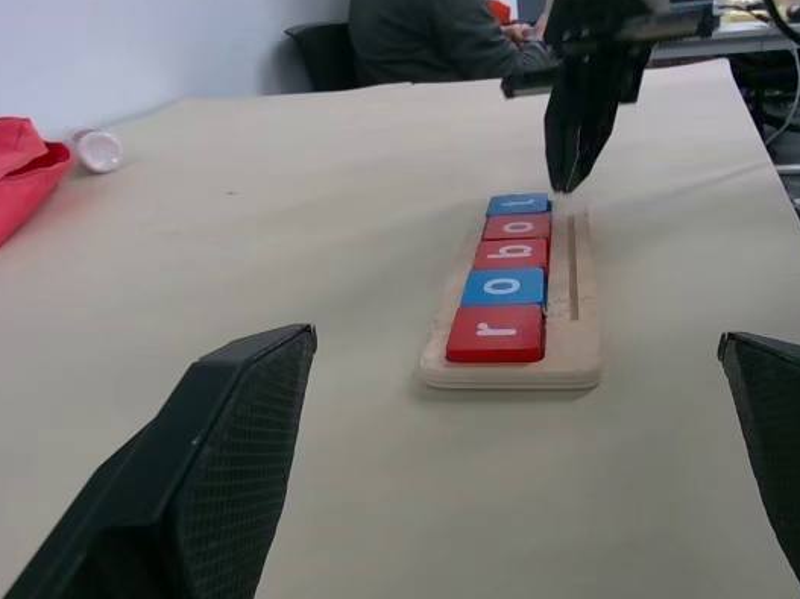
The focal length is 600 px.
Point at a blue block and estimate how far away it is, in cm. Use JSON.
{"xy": [486, 285], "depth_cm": 23.7}
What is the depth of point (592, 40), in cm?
28.1
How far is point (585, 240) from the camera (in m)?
0.27
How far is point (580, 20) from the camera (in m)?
0.28
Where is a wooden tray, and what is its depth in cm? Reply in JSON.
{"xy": [571, 364], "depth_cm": 19.5}
